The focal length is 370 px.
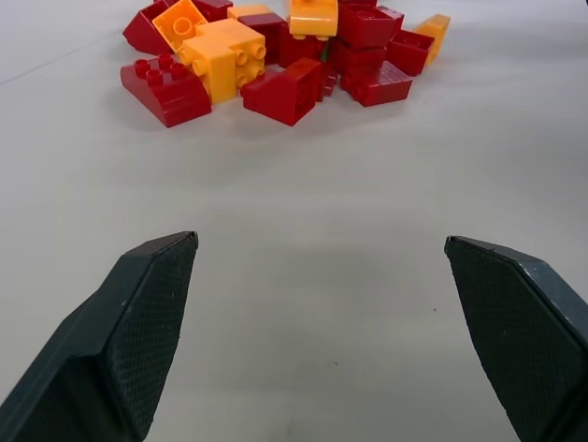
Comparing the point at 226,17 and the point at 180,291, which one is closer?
the point at 180,291

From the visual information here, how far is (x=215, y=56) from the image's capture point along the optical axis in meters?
0.21

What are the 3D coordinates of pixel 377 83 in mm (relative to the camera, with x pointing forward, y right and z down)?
(231, 53, -87)

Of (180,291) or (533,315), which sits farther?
(180,291)

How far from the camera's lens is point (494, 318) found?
7.9 cm

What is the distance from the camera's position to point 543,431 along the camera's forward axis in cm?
6.4

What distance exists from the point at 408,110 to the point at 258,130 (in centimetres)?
10.1

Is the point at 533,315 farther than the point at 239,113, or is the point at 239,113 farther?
the point at 239,113

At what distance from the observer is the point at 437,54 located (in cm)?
29.0

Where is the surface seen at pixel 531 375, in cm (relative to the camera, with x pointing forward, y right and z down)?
(6.7, 4.4, 2.9)

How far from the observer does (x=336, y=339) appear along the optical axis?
0.413 ft

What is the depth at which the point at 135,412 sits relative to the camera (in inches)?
2.56

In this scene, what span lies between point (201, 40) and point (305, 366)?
0.629ft

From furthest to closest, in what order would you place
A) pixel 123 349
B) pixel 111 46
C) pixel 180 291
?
pixel 111 46 > pixel 180 291 > pixel 123 349

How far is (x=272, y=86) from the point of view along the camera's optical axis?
213mm

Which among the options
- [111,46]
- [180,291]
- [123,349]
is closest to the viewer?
[123,349]

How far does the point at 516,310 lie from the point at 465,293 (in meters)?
0.02

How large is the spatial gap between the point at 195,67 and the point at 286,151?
0.07 meters

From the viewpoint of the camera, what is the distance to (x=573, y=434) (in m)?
0.06

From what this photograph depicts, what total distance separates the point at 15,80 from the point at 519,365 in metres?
0.32

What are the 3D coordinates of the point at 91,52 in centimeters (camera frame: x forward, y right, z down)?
(28.0, -15.6, -12.9)

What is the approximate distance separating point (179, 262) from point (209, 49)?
167 millimetres

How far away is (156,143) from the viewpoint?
0.681ft
